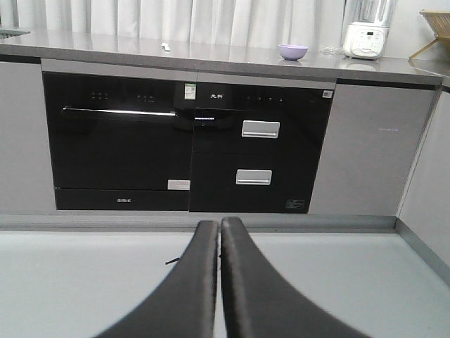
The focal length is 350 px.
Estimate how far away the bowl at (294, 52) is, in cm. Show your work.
Physical size ≈ 11.4 cm
Endpoints: (279, 52), (306, 52)
Apparent size = 306 - 279 = 27 px
Depth = focal length · physical size / apparent size = 350 · 11.4 / 27 = 147.8 cm
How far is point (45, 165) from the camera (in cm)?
147.5
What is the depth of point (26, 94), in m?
1.349
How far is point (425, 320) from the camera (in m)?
1.307
